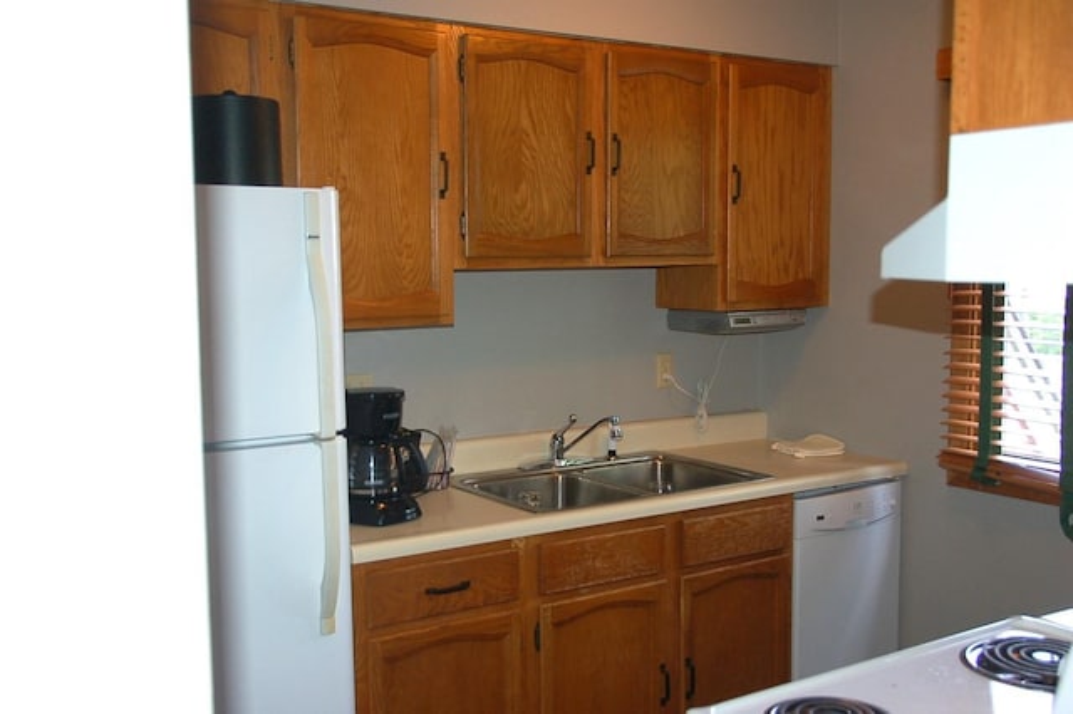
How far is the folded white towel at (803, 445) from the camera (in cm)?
363.3
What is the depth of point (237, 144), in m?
2.330
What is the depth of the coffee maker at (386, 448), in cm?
276.8
